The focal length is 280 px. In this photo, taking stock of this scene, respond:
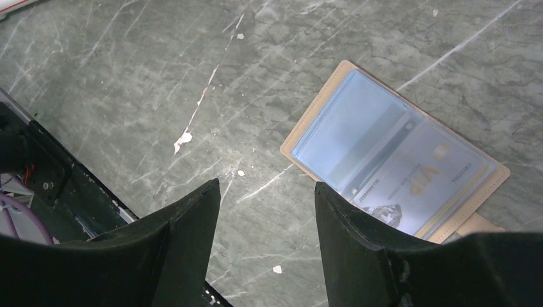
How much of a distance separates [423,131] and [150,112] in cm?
29.7

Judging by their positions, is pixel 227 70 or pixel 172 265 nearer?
pixel 172 265

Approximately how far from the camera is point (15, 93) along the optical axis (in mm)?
436

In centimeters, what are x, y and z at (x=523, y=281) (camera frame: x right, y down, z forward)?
(2.6, 1.4, 3.0)

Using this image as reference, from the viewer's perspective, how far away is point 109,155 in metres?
0.37

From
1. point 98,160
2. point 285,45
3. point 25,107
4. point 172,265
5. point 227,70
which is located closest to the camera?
point 172,265

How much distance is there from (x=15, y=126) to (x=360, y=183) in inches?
20.13

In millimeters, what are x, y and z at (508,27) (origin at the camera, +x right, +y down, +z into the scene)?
(175, -94, 207)

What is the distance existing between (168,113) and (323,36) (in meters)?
0.19

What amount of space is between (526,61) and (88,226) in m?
0.51

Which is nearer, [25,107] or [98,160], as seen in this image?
[98,160]

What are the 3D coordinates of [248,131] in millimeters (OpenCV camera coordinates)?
(-30, -22, 290)

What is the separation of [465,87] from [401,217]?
0.382 feet

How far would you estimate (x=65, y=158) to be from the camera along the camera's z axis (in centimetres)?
39.5

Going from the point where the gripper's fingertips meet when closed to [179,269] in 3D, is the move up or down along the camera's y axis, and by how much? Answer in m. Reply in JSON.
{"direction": "down", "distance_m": 0.019}

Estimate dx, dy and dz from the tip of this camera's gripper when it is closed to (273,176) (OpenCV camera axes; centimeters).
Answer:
(0.3, 0.6, 13.3)

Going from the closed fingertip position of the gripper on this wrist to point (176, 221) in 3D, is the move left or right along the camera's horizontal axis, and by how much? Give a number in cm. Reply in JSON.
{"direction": "left", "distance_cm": 2.6}

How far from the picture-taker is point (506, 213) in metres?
0.21

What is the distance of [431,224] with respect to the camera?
22.7 cm

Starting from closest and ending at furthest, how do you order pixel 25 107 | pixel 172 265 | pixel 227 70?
pixel 172 265
pixel 227 70
pixel 25 107

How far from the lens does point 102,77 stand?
0.36 m

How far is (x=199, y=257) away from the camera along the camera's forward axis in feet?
0.36

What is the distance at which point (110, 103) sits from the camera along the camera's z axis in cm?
36.0

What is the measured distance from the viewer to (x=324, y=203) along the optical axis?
0.12 m

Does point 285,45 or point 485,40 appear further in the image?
point 285,45

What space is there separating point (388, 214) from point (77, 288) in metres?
0.23

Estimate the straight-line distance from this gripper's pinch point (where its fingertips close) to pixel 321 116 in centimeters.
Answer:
12.4
